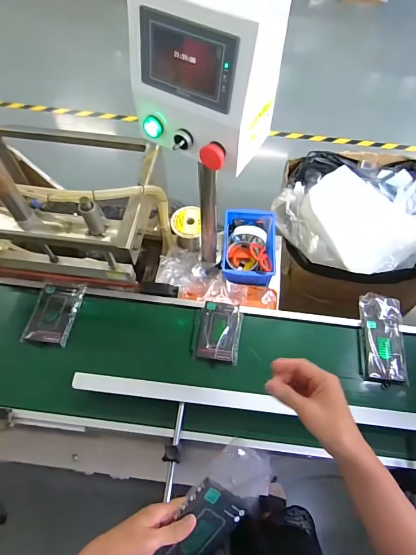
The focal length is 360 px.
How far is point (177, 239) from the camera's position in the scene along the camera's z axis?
0.967 meters

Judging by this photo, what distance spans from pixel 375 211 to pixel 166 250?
27.36 inches

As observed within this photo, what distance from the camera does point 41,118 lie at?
2.176 m

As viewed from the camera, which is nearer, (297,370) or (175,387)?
(297,370)

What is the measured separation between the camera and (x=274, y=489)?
4.044ft

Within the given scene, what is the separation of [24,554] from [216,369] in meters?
1.073

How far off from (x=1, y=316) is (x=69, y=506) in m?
0.863

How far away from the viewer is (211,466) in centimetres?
70.8

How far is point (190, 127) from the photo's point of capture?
1.792ft

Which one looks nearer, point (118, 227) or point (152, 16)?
point (152, 16)

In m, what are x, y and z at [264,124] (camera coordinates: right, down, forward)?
(0.088, -0.232, 0.566)

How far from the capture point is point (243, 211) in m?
0.982

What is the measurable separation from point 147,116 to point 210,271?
0.428 meters

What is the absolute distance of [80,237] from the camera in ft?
2.188

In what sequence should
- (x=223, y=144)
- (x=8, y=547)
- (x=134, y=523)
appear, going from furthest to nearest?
(x=8, y=547), (x=223, y=144), (x=134, y=523)

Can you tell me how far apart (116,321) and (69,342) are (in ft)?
0.345

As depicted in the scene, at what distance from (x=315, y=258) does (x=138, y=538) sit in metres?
0.950

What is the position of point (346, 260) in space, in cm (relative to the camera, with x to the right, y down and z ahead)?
(44.3, -5.0, 112.5)

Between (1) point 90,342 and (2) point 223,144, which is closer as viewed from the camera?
(2) point 223,144

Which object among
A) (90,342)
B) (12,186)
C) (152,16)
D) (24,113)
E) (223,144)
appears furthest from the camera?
(24,113)

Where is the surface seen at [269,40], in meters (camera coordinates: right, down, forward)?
(0.075, -0.284, 0.455)

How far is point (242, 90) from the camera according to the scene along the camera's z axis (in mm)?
472

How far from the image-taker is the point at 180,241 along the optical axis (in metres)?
0.969
